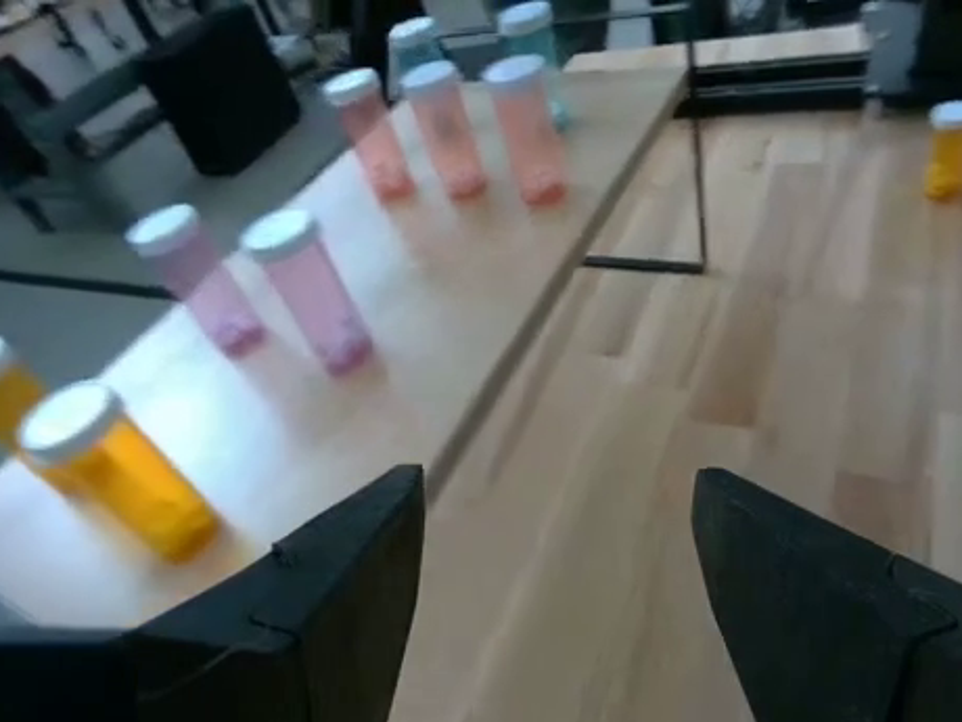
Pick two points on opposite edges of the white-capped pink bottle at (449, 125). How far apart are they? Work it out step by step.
Real size: about 6.5 cm
Opposite edges: (425, 65), (477, 196)
Size in pixels = sqrt((477 - 425)^2 + (196 - 65)^2) = 141 px
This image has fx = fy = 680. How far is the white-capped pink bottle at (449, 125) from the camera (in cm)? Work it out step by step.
Distance from the camera = focal length * real size / size in pixels = 680 * 6.5 / 141 = 31.3 cm
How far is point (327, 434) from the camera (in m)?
0.25
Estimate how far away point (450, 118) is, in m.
0.33
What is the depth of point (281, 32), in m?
3.69
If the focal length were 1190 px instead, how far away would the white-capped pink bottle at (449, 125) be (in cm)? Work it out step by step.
Distance from the camera = focal length * real size / size in pixels = 1190 * 6.5 / 141 = 54.9 cm
